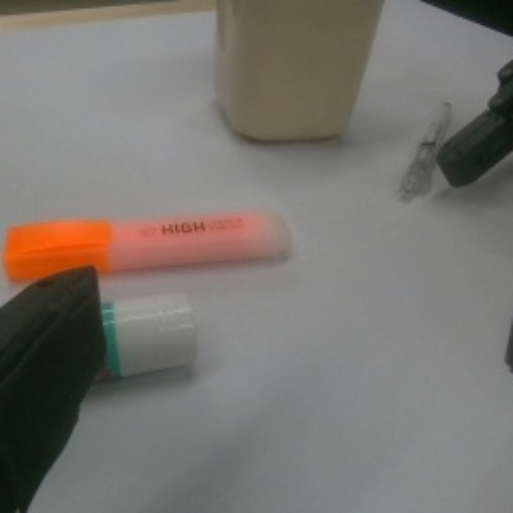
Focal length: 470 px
Q: Length of the straight line joining the pen near (415, 180) and the green-and-white tube near (148, 323)? A rough figure will do.
A: Around 0.20 meters.
Q: I need the width of the orange highlighter. A rough figure will do.
A: Around 0.02 meters.
Q: What's the distance from my viewpoint to the green-and-white tube? A rough figure will do.
A: Around 0.15 meters.
